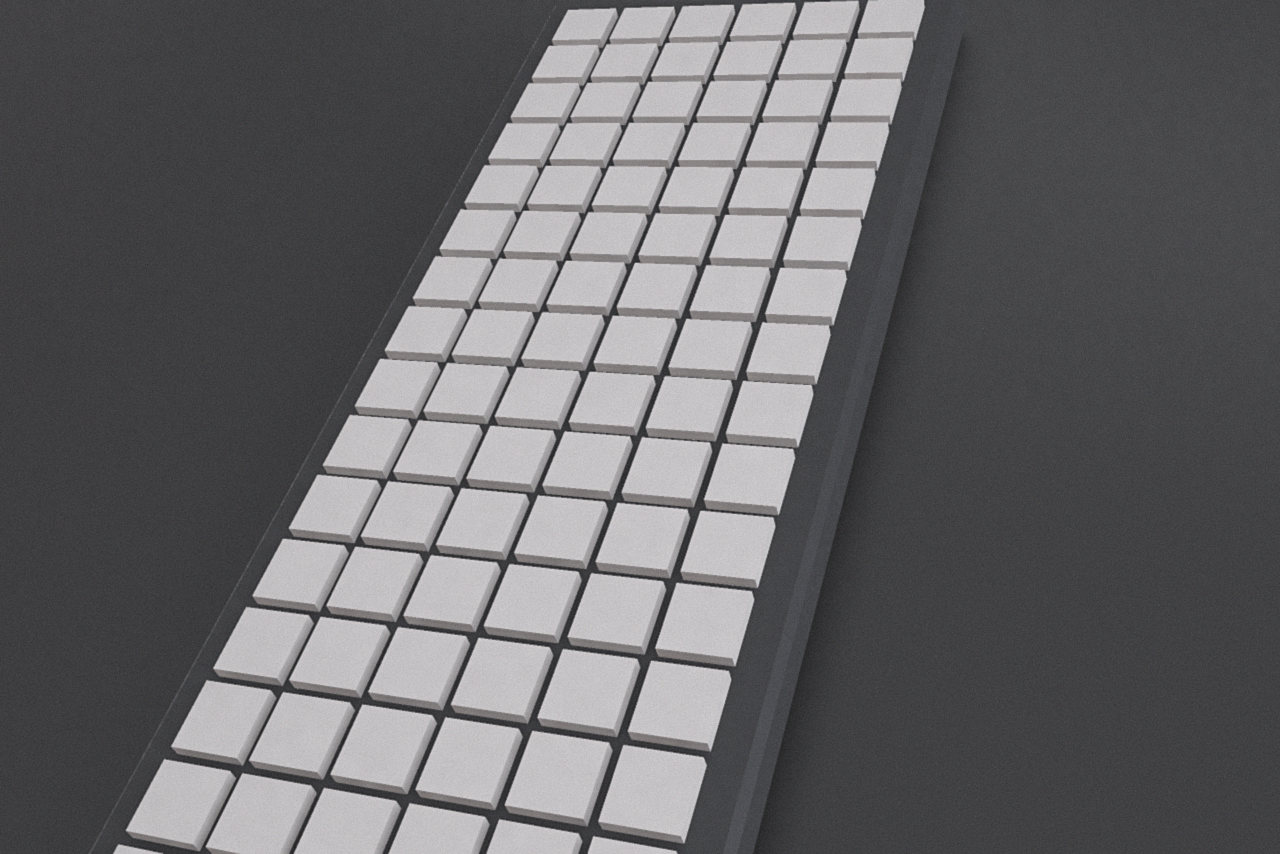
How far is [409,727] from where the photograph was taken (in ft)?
0.97

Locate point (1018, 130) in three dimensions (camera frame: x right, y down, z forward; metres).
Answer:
(0.103, -0.081, 0.403)

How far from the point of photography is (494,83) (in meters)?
0.48

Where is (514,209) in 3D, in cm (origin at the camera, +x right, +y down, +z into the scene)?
(-3.4, -5.9, 40.5)

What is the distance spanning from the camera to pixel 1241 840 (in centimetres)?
26.1

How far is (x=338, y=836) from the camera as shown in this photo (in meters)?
0.28

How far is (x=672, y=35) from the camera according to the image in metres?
0.44

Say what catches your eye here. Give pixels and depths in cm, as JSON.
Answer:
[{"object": "keyboard", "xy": [579, 460], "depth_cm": 33.3}]

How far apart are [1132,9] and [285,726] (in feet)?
1.01

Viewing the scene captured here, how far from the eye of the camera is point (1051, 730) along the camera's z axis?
283mm

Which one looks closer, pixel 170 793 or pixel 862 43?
pixel 170 793

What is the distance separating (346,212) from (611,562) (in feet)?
0.60

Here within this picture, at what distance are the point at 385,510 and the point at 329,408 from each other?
0.06m

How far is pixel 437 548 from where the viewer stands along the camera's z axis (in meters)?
0.33

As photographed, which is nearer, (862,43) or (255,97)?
(862,43)

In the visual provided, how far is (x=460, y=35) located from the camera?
501mm

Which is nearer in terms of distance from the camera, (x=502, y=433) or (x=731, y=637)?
(x=731, y=637)

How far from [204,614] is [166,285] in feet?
0.43
